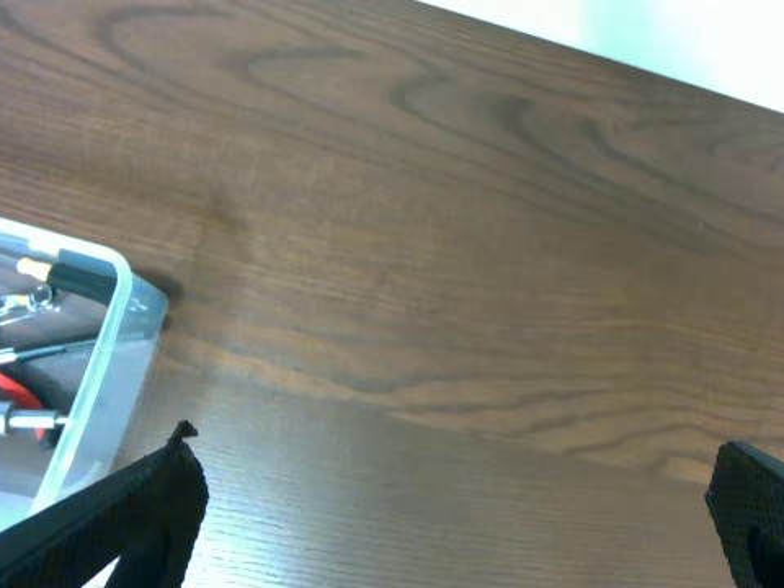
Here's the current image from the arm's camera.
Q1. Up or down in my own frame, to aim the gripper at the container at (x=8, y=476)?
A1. down

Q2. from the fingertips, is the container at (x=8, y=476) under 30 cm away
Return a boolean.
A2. false

